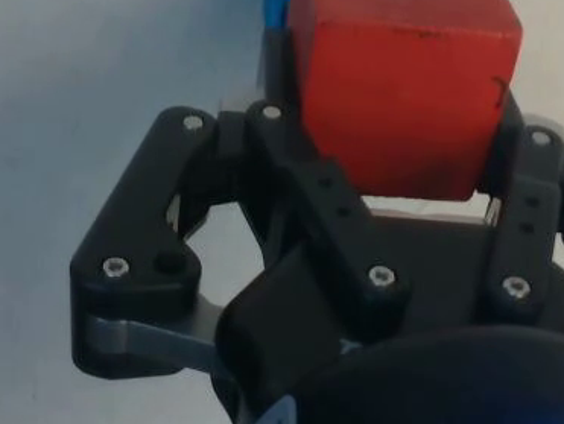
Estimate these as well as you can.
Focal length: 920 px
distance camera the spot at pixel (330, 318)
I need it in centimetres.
14.0
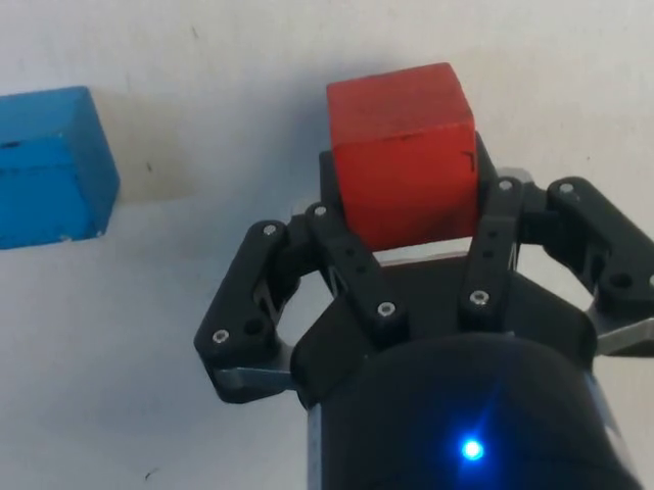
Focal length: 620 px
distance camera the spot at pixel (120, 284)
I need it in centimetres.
34.4
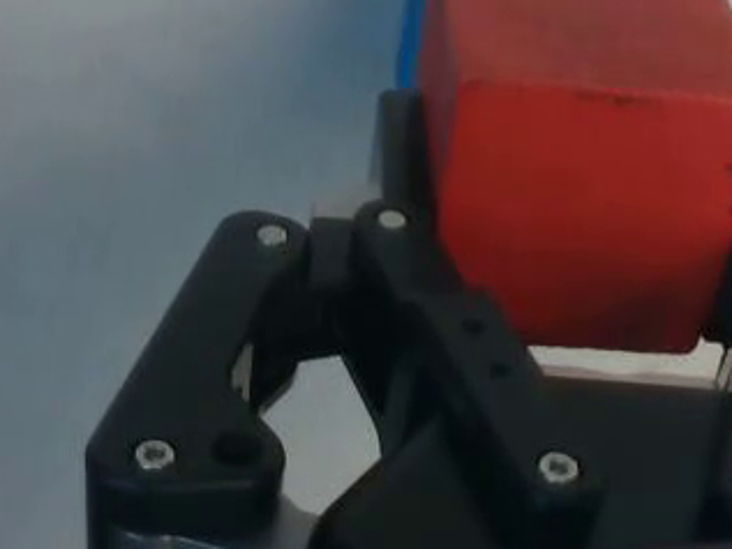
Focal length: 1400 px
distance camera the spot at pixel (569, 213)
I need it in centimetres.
19.0
